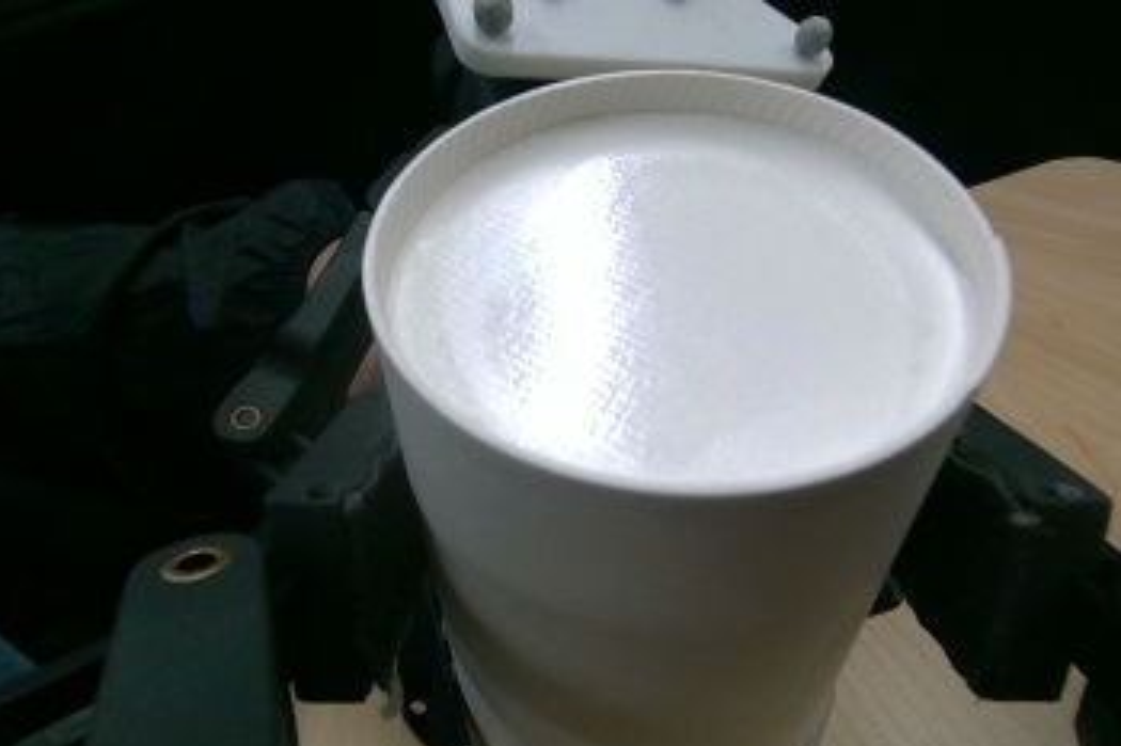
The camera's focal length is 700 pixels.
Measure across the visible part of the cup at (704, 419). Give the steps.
Actual span ≈ 4.9 cm
Edge pixels: (395, 419), (962, 419)
Span in the image = 962 - 395 = 567 px
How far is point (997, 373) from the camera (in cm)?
34.0
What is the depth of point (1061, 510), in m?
0.069
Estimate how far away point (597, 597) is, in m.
0.062
